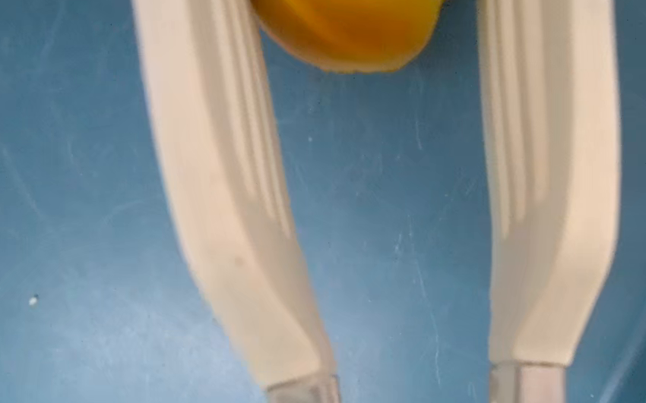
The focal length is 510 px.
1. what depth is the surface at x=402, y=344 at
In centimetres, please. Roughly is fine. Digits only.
14
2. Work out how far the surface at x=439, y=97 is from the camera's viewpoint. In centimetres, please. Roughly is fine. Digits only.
13
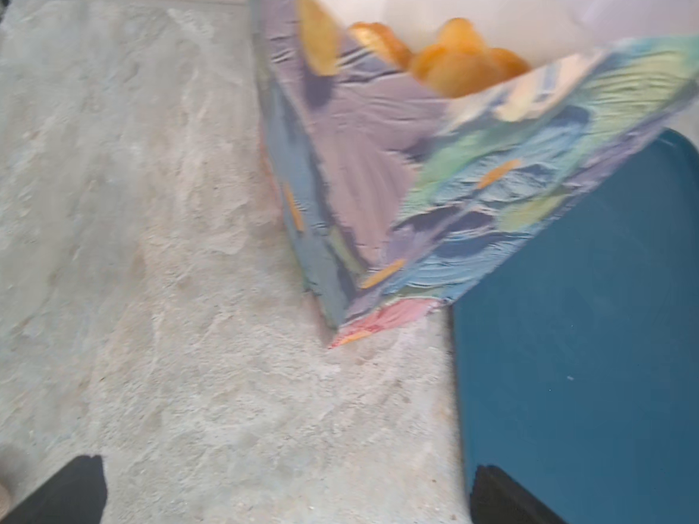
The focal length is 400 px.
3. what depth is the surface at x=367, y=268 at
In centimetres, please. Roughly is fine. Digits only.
19
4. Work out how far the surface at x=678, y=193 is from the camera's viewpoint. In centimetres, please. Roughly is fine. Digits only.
45
